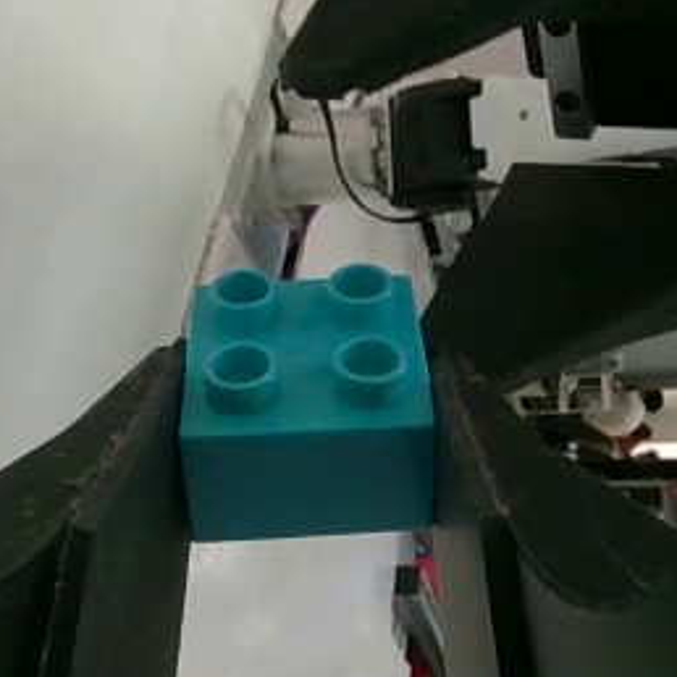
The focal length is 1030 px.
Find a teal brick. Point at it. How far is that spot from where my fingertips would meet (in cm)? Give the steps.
Where the fingertips would meet: at (312, 376), depth ≈ 14.9 cm
Teal brick: at (305, 397), depth ≈ 12.8 cm
Ahead = object depth − fingertip depth = 12.8 − 14.9 = -2.1 cm
Right of the fingertips ≈ 0.0 cm
Down from the fingertips ≈ 0.0 cm
Distance = √(ahead² + right² + down²) = √((-2.1)² + 0.0² + 0.0²) = 2.1 cm
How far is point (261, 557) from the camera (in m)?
0.668
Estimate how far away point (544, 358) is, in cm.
19.0
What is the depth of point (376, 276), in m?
0.147
